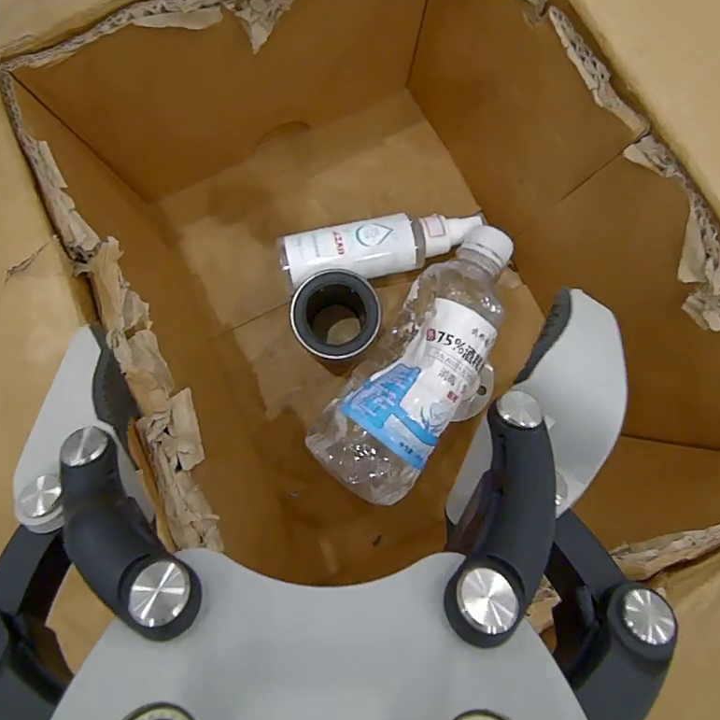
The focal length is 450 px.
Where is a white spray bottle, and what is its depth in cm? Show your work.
Position in the image: (353, 244)
Edges: (281, 265), (471, 230)
Apparent size = √((471 − 281)² + (265 − 230)²) = 193 px
True size ≈ 12.8 cm
Distance = focal length × true size ÷ apparent size = 450 × 12.8 ÷ 193 = 29.8 cm
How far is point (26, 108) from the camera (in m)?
0.196
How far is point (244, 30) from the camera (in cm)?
22.5
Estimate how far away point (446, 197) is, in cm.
32.9
